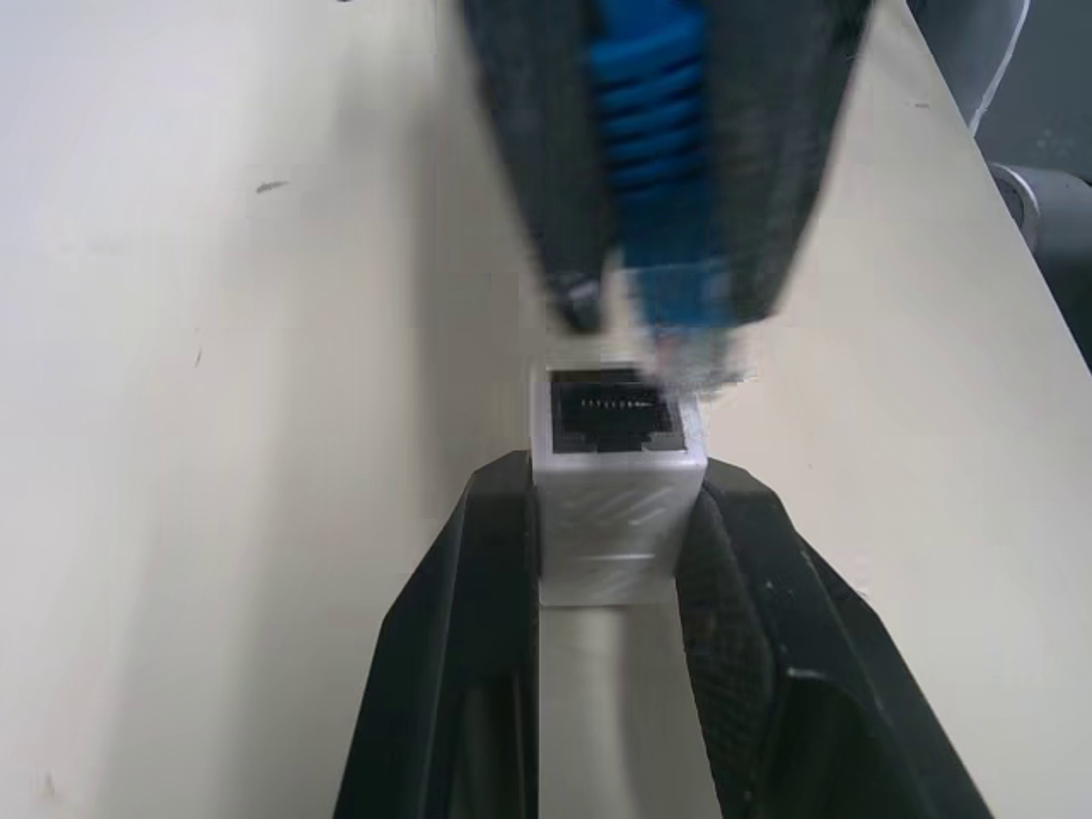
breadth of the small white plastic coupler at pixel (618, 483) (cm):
2.0
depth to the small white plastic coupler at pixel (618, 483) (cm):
8.0
